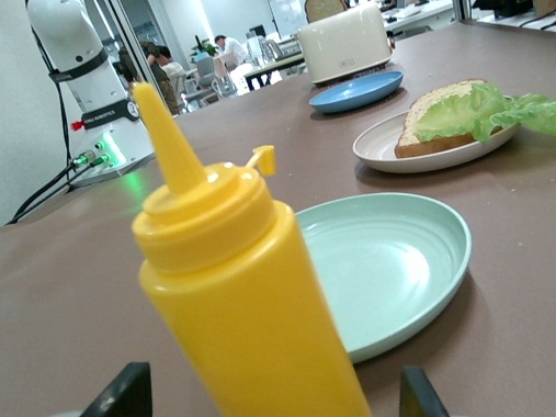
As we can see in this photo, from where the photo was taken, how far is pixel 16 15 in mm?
1350

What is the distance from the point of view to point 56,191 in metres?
1.015

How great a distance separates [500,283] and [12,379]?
0.387 metres

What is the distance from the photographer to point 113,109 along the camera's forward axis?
1031 millimetres

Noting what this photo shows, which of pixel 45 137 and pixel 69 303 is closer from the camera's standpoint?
pixel 69 303

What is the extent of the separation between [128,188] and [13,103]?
614 mm

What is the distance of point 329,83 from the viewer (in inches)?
46.54

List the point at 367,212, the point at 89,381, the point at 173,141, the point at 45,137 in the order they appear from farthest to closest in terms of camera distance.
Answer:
the point at 45,137 → the point at 367,212 → the point at 89,381 → the point at 173,141

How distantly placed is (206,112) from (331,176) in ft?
3.469

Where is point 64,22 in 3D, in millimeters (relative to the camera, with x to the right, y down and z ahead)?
(-439, -382, 910)

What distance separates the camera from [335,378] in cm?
12.9

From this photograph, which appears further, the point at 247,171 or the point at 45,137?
the point at 45,137

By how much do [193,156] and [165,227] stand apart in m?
0.021

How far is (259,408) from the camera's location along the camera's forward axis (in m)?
0.121

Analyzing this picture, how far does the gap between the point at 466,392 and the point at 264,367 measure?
0.137m

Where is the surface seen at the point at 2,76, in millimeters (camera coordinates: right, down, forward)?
(-750, -361, 1216)

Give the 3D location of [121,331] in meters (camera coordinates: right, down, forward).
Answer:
(-0.134, 0.106, 0.370)

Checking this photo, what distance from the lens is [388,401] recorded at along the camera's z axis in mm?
212

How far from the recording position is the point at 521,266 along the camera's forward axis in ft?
0.869

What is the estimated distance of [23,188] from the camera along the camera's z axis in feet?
3.768

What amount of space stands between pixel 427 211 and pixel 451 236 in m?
0.040

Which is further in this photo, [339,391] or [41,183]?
[41,183]

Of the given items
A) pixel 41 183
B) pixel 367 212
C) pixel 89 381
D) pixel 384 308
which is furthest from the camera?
pixel 41 183
